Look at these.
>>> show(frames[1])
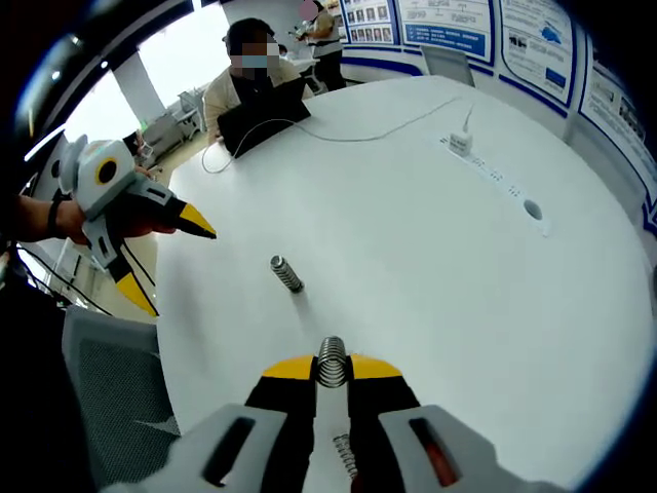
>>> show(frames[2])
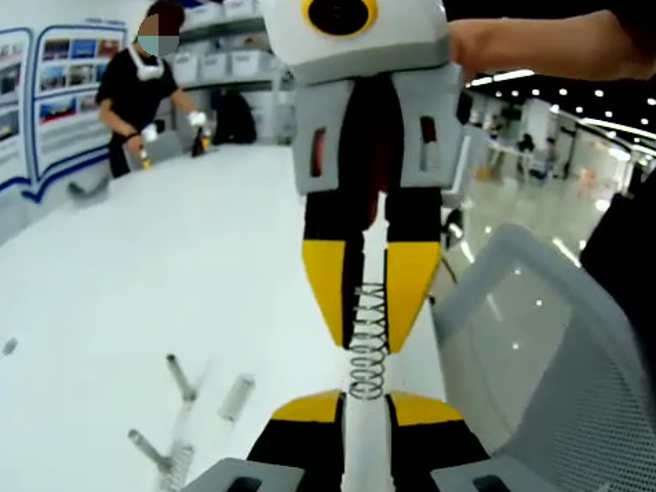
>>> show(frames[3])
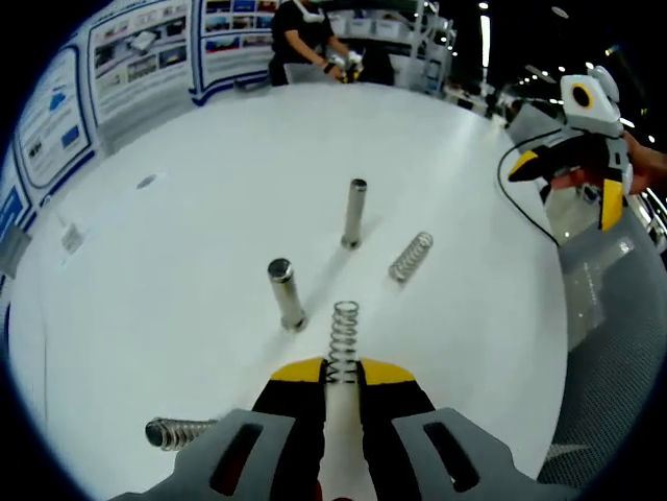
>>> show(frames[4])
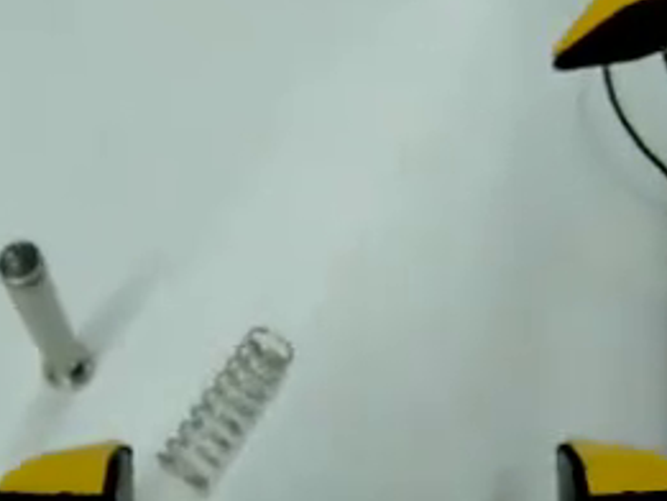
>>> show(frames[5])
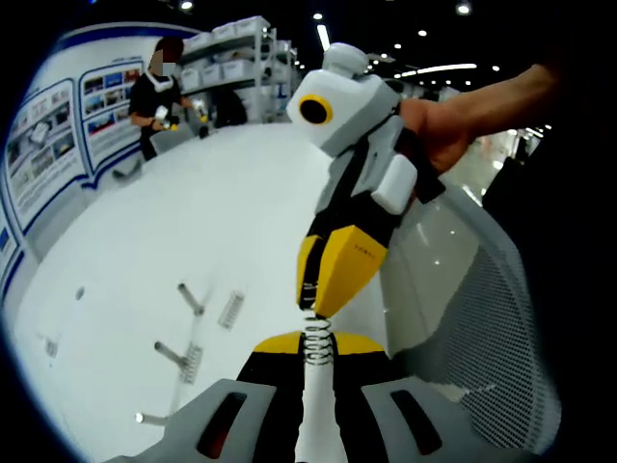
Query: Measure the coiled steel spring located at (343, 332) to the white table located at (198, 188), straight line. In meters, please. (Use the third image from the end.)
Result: 0.241
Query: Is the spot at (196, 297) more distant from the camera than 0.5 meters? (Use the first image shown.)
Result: No.
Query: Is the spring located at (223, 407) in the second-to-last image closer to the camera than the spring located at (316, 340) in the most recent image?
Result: No.
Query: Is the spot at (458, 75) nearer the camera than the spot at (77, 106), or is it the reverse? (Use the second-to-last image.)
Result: spot at (77, 106)
